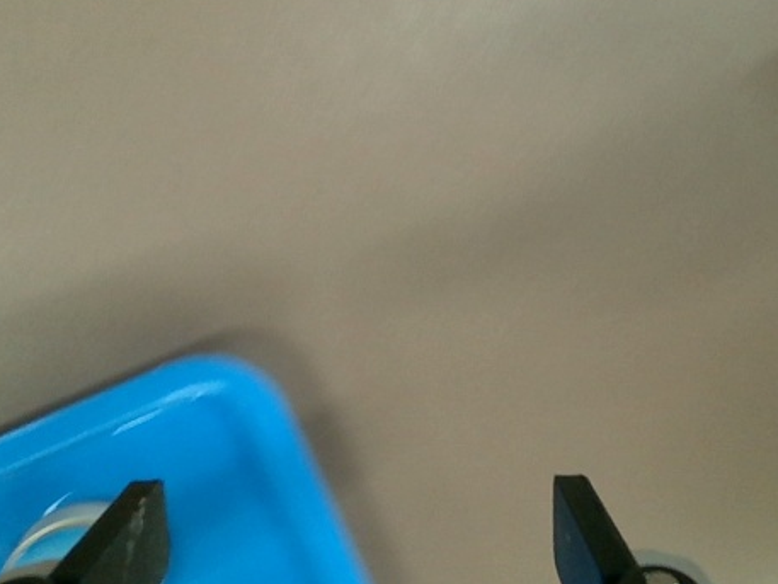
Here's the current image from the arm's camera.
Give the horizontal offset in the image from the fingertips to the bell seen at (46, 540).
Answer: That's 0.140 m to the left.
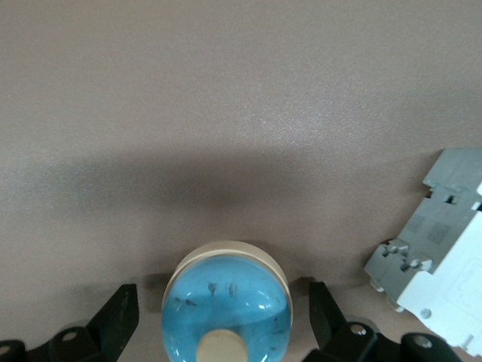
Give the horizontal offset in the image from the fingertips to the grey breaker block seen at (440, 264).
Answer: That's 0.086 m to the right.
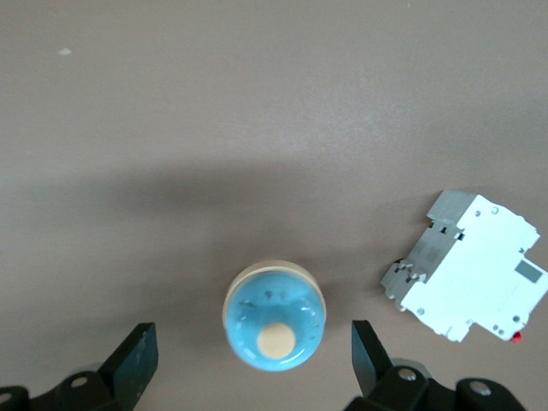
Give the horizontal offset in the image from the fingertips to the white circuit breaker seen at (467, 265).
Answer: That's 0.115 m to the right.
